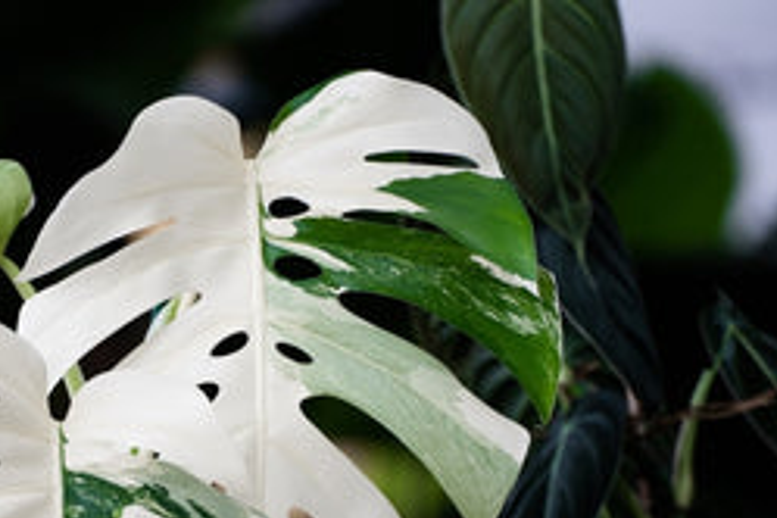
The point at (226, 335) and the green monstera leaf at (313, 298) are 5cm apart.
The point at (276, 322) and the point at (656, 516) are 56cm apart.
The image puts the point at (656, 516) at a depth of 182cm.
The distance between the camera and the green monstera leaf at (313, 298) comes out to 136cm.
